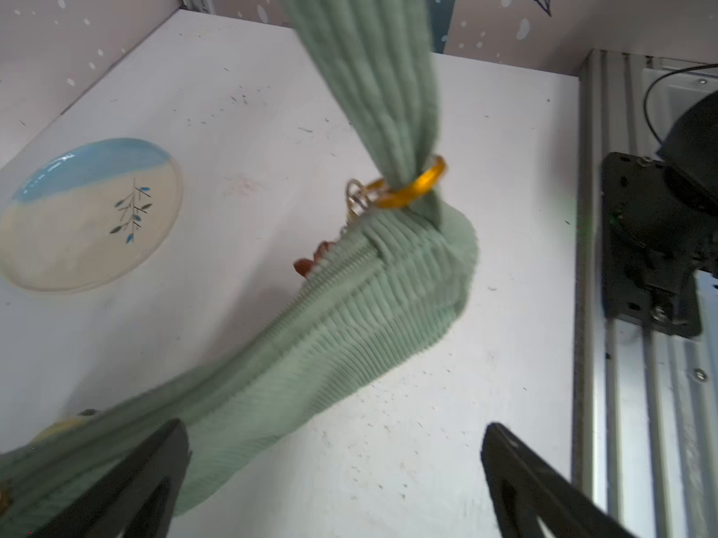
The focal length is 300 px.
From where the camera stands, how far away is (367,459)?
241mm

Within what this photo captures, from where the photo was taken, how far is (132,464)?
0.071 m

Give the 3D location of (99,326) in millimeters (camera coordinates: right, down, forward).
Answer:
(-255, 52, 279)

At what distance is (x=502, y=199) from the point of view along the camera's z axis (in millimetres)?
358

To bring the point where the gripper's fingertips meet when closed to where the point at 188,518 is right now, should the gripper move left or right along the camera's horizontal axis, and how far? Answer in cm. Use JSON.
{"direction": "left", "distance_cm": 12.0}

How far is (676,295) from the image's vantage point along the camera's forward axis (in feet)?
0.961

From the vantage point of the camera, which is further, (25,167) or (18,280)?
(25,167)

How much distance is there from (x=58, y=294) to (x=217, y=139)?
248 millimetres

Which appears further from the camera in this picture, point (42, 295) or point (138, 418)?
point (42, 295)

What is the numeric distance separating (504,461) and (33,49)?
2.336 feet

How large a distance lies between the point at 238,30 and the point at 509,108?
18.63 inches

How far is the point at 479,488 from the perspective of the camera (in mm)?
236

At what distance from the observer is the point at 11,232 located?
0.314 m

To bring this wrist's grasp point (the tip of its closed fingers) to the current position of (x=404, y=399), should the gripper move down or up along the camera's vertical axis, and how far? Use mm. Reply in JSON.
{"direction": "down", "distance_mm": 54}

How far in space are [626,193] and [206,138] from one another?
509mm

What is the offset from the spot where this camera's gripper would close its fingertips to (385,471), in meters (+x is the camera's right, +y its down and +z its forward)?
(0.027, 0.097, 0.142)

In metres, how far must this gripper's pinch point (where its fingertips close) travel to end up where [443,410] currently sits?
0.189

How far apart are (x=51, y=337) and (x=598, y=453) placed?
1.599 feet

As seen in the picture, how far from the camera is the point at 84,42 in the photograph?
464mm

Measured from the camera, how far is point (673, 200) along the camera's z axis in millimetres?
279

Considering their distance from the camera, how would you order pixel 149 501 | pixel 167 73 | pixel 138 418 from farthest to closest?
pixel 167 73
pixel 138 418
pixel 149 501

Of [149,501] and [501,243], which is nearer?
[149,501]

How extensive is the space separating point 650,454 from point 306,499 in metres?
0.263

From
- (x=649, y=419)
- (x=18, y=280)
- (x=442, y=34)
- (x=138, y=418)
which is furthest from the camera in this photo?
(x=442, y=34)

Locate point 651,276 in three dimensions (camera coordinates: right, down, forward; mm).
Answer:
(266, 6, 298)

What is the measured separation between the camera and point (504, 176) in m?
0.372

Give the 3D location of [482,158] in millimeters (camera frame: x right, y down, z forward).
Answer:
(152, -129, 386)
